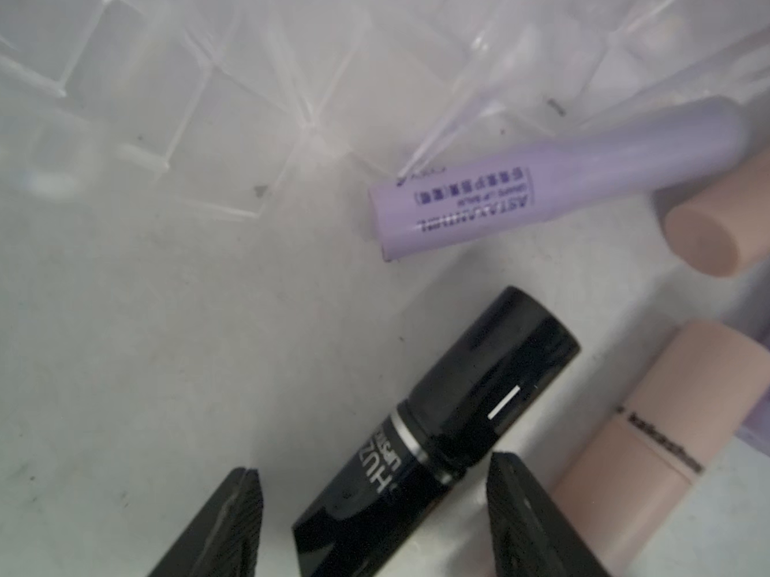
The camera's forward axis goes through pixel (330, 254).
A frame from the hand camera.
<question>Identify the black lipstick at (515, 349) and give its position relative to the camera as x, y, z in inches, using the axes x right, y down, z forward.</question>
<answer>1.4, 0.7, 3.3</answer>
